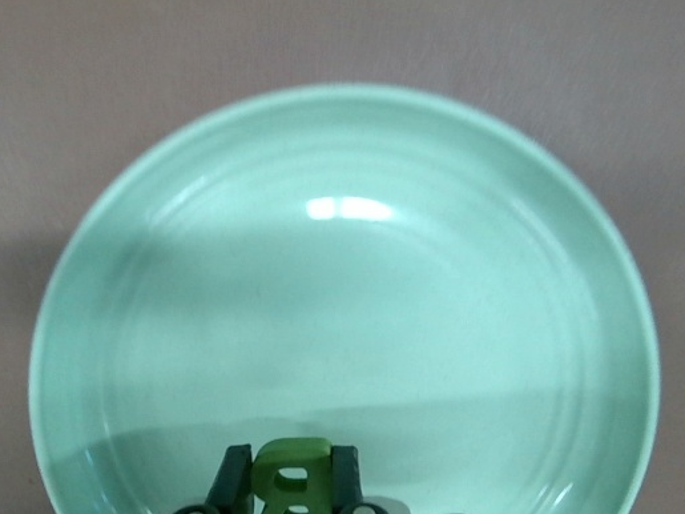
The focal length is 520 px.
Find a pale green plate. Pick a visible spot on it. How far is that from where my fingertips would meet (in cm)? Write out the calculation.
Where the fingertips would meet: pixel (291, 474), depth ≈ 16.4 cm
Pale green plate: pixel (362, 265), depth ≈ 17.5 cm
Ahead = object depth − fingertip depth = 17.5 − 16.4 = 1.1 cm
Right of the fingertips ≈ 2.3 cm
Down from the fingertips ≈ -6.7 cm
Straight-line distance = √(ahead² + right² + down²) = √(1.1² + 2.3² + (-6.7)²) = 7.2 cm
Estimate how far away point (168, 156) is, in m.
0.150
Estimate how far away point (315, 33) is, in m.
0.166
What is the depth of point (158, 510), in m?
0.185
